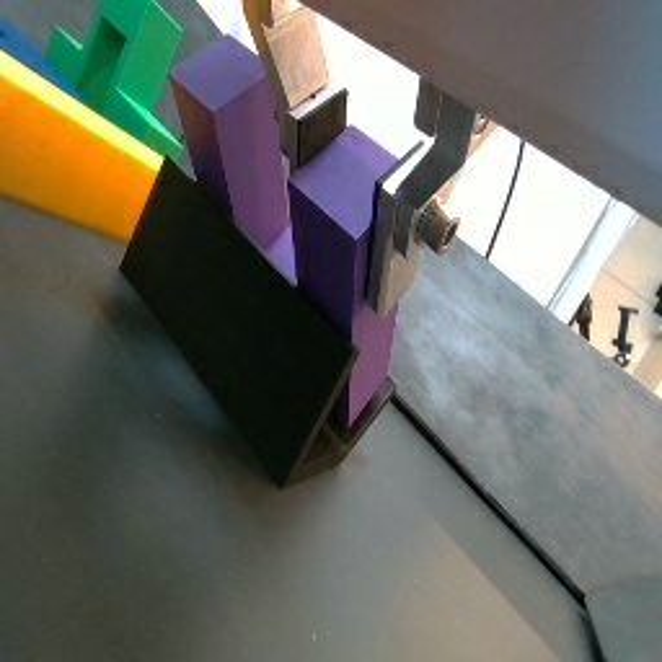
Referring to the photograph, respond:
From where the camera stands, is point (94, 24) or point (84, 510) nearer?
point (84, 510)

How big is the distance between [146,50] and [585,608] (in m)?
0.46

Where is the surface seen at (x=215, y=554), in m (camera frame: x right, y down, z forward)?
(-0.029, 0.045, 0.108)

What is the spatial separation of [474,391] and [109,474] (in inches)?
13.44

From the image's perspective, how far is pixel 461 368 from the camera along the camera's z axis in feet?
1.29

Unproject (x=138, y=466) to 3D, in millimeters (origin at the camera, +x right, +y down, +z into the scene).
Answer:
(-52, 28, 113)

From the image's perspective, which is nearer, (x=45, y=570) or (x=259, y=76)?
(x=45, y=570)

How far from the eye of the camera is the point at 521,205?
1.772 ft

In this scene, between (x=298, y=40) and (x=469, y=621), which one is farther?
(x=469, y=621)

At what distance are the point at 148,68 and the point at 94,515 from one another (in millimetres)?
295

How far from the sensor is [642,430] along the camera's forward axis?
37.5 centimetres

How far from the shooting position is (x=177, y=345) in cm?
18.0

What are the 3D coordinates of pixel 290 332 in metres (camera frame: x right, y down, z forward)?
(-0.012, 0.000, 0.155)

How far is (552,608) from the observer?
25.3 centimetres

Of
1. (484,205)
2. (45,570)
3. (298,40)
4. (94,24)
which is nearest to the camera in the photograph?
(45,570)

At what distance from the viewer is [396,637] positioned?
133 millimetres

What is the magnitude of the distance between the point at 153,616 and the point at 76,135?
17.0 centimetres

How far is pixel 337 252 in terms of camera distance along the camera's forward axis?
0.13 metres

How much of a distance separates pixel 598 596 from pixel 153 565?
0.31 metres

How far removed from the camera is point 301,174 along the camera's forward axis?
0.13m

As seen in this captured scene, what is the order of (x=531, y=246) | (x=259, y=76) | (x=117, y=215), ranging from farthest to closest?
(x=531, y=246), (x=117, y=215), (x=259, y=76)

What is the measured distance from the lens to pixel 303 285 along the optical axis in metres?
0.15

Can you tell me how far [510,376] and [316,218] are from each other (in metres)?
0.33
